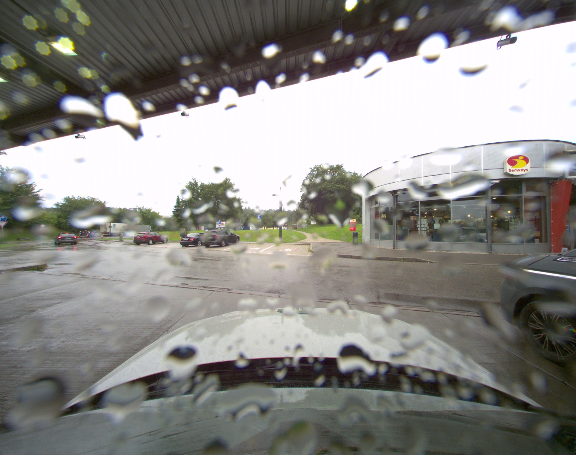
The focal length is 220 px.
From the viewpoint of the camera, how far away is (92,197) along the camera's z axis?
59404 millimetres

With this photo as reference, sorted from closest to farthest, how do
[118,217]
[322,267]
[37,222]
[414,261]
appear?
1. [322,267]
2. [414,261]
3. [37,222]
4. [118,217]

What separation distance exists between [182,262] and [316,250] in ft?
23.5

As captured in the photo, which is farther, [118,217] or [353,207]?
[118,217]

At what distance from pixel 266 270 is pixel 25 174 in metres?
60.2

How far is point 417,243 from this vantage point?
12714 mm

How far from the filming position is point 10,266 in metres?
8.51

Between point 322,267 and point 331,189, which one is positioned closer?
point 322,267

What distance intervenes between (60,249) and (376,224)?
38.9 meters

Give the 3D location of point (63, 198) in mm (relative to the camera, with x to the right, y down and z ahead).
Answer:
(-58098, -6989, 54818)

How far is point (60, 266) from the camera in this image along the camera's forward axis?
9.64 meters

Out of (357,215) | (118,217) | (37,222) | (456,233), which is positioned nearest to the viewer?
(456,233)

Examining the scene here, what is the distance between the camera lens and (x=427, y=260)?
9.22 m

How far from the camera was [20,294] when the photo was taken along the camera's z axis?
5200 millimetres

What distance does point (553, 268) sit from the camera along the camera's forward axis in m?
2.41

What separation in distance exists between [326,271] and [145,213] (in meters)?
80.3

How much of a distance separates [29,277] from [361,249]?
14.2 meters

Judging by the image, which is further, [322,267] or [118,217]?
[118,217]

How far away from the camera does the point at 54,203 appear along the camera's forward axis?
52205mm

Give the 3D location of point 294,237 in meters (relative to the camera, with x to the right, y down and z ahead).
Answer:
(0.26, 1.34, 25.08)

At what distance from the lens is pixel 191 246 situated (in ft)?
73.1

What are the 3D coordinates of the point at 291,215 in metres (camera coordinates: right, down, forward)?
(-0.20, -3.69, 75.69)

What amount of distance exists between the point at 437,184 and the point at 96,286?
1531cm
